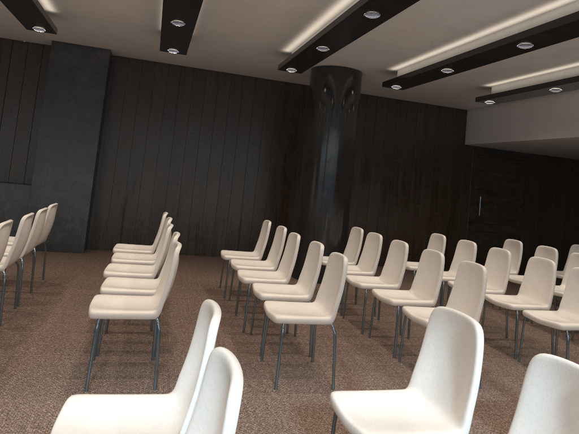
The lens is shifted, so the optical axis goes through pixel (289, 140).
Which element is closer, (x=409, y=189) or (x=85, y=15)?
(x=85, y=15)

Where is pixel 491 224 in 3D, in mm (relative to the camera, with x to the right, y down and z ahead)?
(4038, 1670, 9899)

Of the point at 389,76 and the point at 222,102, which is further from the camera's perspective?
the point at 222,102

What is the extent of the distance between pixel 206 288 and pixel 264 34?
3.19 m

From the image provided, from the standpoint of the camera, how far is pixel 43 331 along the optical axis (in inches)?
158

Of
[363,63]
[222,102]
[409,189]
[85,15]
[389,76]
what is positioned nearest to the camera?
[85,15]

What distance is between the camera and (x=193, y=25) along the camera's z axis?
5194 millimetres

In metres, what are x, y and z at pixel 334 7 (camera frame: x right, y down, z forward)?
(0.44, -1.31, 4.90)

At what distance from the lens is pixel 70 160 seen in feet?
24.6

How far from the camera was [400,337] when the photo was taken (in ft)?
15.9

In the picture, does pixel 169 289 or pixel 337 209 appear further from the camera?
pixel 337 209

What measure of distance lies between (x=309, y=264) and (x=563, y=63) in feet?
13.3

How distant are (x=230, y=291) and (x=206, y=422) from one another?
421 centimetres

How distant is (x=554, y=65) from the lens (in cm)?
611

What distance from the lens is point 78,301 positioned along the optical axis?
195 inches

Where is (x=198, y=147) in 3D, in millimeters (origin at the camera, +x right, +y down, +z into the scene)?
(-1539, 114, 8406)

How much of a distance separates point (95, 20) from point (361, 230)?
14.0ft

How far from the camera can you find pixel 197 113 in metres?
8.43

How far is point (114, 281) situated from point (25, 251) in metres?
1.31

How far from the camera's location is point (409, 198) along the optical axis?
9410 mm

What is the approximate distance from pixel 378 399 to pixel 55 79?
22.6 feet

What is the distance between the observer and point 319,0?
4.76 m

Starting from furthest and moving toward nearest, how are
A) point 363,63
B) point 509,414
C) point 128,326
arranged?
point 363,63
point 128,326
point 509,414
